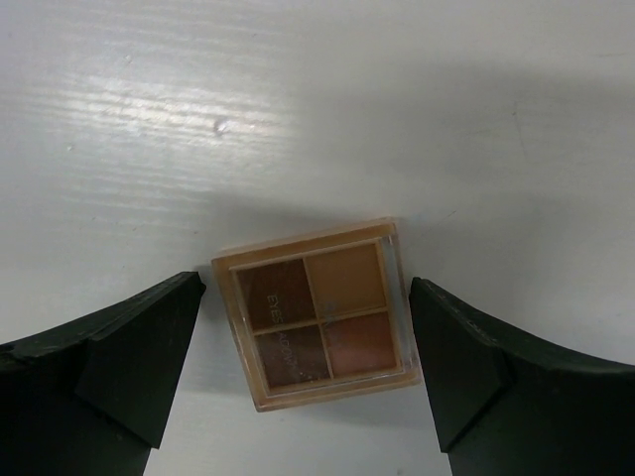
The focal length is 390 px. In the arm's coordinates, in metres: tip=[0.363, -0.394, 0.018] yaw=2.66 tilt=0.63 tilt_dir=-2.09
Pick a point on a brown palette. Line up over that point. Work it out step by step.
Brown palette: at (312, 301)
Going straight down, the gripper lands at: (301, 285)
Offset right in the image ≈ 0.005 m
Offset up in the image ≈ -0.004 m
Image right, in the arm's axes = (cos(yaw), sin(yaw)) = (cos(2.66), sin(2.66)) = (-0.886, 0.463)
Image up, in the arm's axes = (-sin(yaw), cos(yaw)) = (-0.463, -0.886)
Move = offset right × image right + offset up × image up = 0.005 × (-0.886, 0.463) + (-0.004) × (-0.463, -0.886) = (-0.003, 0.006) m
Target = tip + move = (0.363, -0.394) + (-0.003, 0.006) = (0.360, -0.388) m
Distance to move = √((-0.003)² + 0.006²) = 0.007 m
Lined up already (within 0.02 m)? 0.007 < 0.02, so yes
